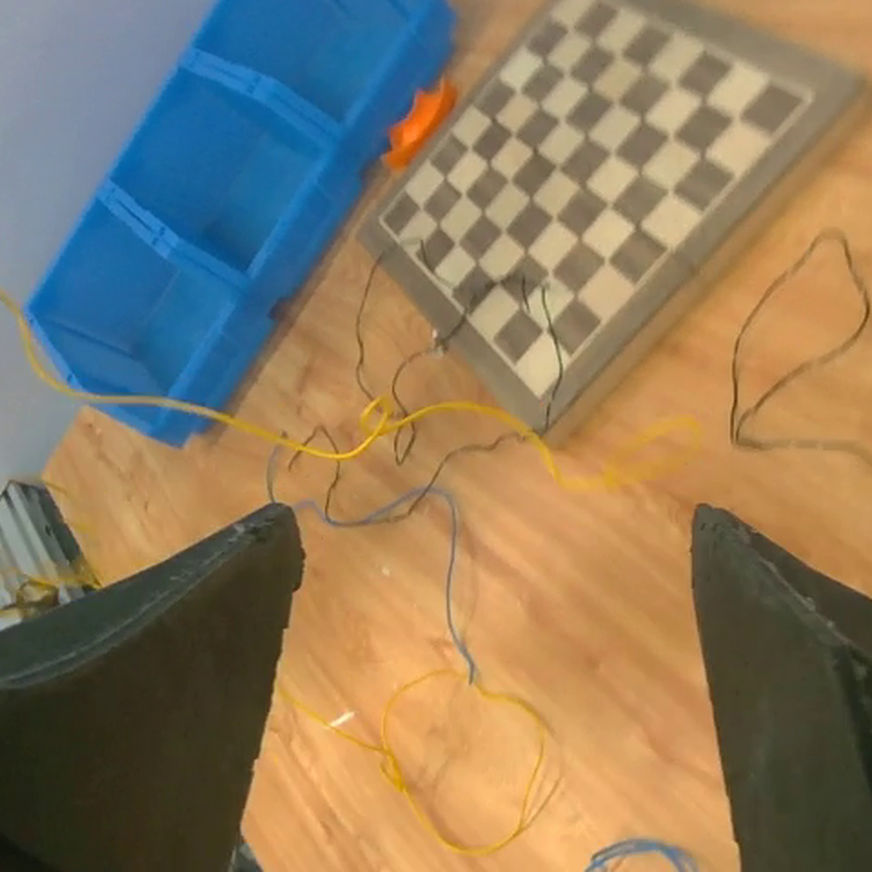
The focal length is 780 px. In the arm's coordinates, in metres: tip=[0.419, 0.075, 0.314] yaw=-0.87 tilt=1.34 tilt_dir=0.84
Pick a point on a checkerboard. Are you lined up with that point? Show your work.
Checkerboard: at (613, 149)
Going straight down, the gripper lands at: (807, 684)
Offset right in the image ≈ -0.069 m
Offset up in the image ≈ 0.346 m
Image right, in the arm's axes = (cos(yaw), sin(yaw)) = (cos(-0.87), sin(-0.87)) = (0.645, -0.764)
Image up, in the arm's axes = (-sin(yaw), cos(yaw)) = (0.764, 0.645)
Move = offset right * image right + offset up * image up = -0.069 * (0.645, -0.764) + 0.346 * (0.764, 0.645) = (0.220, 0.276) m
New position = tip + move = (0.419, 0.075) + (0.220, 0.276) = (0.639, 0.351) m
Distance to move = sqrt(0.220^2 + 0.276^2) = 0.353 m
Lined up (within 0.02 m)? 0.353 >= 0.02, so no
